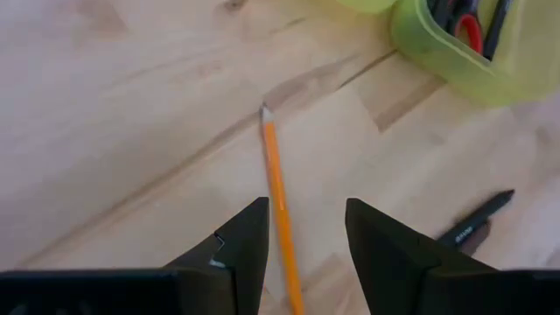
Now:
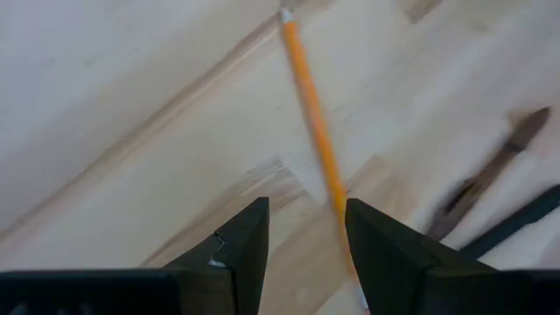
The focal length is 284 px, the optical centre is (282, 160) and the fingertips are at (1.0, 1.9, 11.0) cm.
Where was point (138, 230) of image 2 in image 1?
out of view
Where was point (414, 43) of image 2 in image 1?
[379, 149]
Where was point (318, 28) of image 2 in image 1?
[295, 129]
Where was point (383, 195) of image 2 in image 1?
[339, 292]
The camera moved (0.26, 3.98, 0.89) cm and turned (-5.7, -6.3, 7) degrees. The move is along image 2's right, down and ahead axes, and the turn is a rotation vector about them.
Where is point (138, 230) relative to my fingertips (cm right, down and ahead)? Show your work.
Same point in image 1: out of view, so can't triangulate
Estimated depth ≈ 14.8 cm
Right of the camera = (x - centre x) * depth / focal length = (138 - 282) * 14.8 / 284 = -7.5 cm
Down from the camera = (y - centre y) * depth / focal length = (230 - 160) * 14.8 / 284 = 3.6 cm
Offset = (right, down, depth) - fingertips = (-7.5, 3.6, 14.8) - (1.0, 1.9, 11.0) = (-8.5, 1.7, 3.8) cm
Between the fingers? no
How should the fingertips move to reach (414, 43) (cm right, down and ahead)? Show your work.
Same point in image 1: (379, 149)
Lens distortion: small
Without the rotation = (379, 149) rotated by (5.7, 6.3, -7) degrees = (413, 105)
Shift in y = 105 - 43 = 62 px
Pixels from centre = 105 - 160 = -55 px
Depth = (focal length * move down - pixels from centre * move ahead) / shift = (284 * 3.98 - (-55) * 0.89) / 62 = (1130.32 - (-48.95)) / 62 = 1179.27 / 62 = 19.0 cm
Right of the camera = (x - centre x) * depth / focal length = (414 - 282) * 19.0 / 284 = 8.8 cm
Down from the camera = (y - centre y) * depth / focal length = (43 - 160) * 19.0 / 284 = -7.8 cm
Offset = (right, down, depth) - fingertips = (8.8, -7.8, 19.0) - (1.0, 1.9, 11.0) = (7.8, -9.7, 8.0) cm
Between the fingers? no
